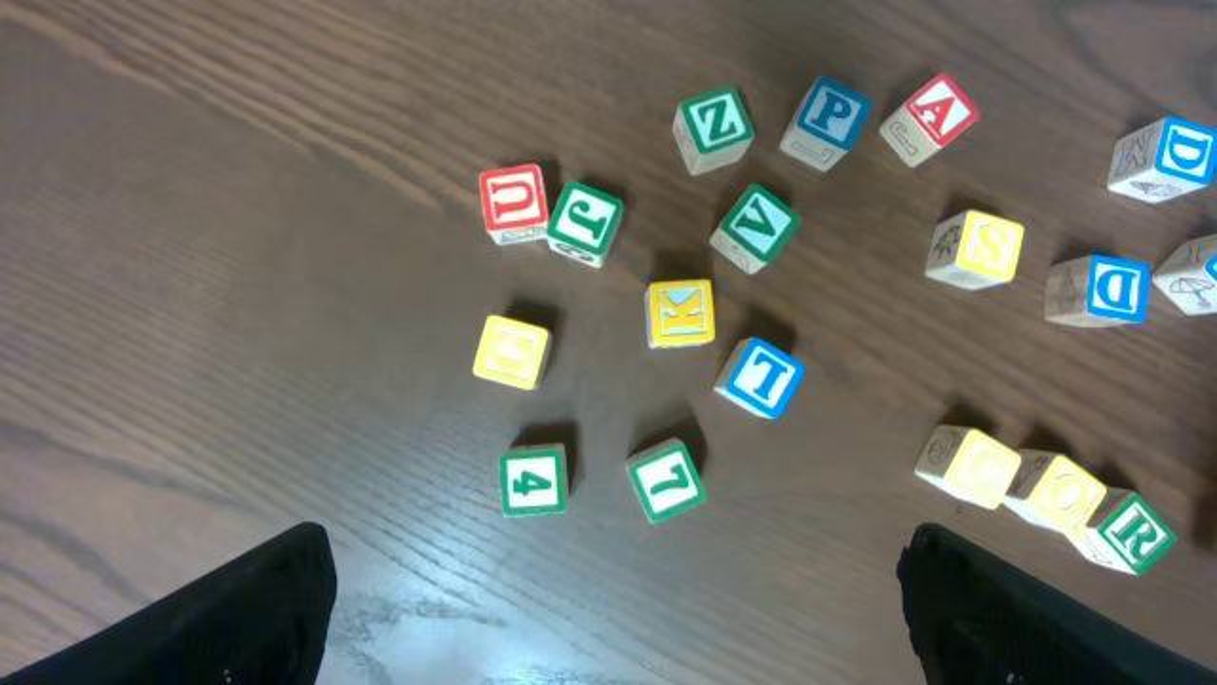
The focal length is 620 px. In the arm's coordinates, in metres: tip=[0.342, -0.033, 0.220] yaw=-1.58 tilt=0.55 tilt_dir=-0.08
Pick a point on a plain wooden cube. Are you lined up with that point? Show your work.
Plain wooden cube: pixel (970, 465)
Spot straight below the gripper: (588, 450)
Offset right in the picture ≈ 0.184 m
Offset up in the picture ≈ -0.003 m
Picture right, in the arm's axes = (cos(yaw), sin(yaw)) = (cos(-1.58), sin(-1.58)) = (-0.009, -1.000)
Picture up, in the arm's axes = (-sin(yaw), cos(yaw)) = (1.000, -0.009)
Move = offset right × picture right + offset up × picture up = 0.184 × (-0.009, -1.000) + (-0.003) × (1.000, -0.009) = (-0.005, -0.184) m
New position = tip + move = (0.342, -0.033) + (-0.005, -0.184) = (0.337, -0.217) m
Distance to move = √((-0.005)² + (-0.184)²) = 0.184 m
Lined up (within 0.02 m)? 0.184 ≥ 0.02, so no
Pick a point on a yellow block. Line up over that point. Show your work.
Yellow block: pixel (514, 345)
Spot straight below the gripper: (588, 450)
Offset right in the picture ≈ -0.036 m
Offset up in the picture ≈ 0.051 m
Picture right, in the arm's axes = (cos(yaw), sin(yaw)) = (cos(-1.58), sin(-1.58)) = (-0.009, -1.000)
Picture up, in the arm's axes = (-sin(yaw), cos(yaw)) = (1.000, -0.009)
Move = offset right × picture right + offset up × picture up = -0.036 × (-0.009, -1.000) + 0.051 × (1.000, -0.009) = (0.051, 0.036) m
New position = tip + move = (0.342, -0.033) + (0.051, 0.036) = (0.393, 0.003) m
Distance to move = √(0.051² + 0.036²) = 0.062 m
Lined up before the move (within 0.02 m)? 0.062 ≥ 0.02, so no
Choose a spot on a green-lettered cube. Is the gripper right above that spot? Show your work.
Green-lettered cube: pixel (529, 467)
Spot straight below the gripper: (588, 450)
Offset right in the picture ≈ -0.028 m
Offset up in the picture ≈ -0.006 m
Picture right, in the arm's axes = (cos(yaw), sin(yaw)) = (cos(-1.58), sin(-1.58)) = (-0.009, -1.000)
Picture up, in the arm's axes = (-sin(yaw), cos(yaw)) = (1.000, -0.009)
Move = offset right × picture right + offset up × picture up = -0.028 × (-0.009, -1.000) + (-0.006) × (1.000, -0.009) = (-0.006, 0.028) m
New position = tip + move = (0.342, -0.033) + (-0.006, 0.028) = (0.336, -0.005) m
Distance to move = √((-0.006)² + 0.028²) = 0.029 m
Lined up (within 0.02 m)? 0.029 ≥ 0.02, so no
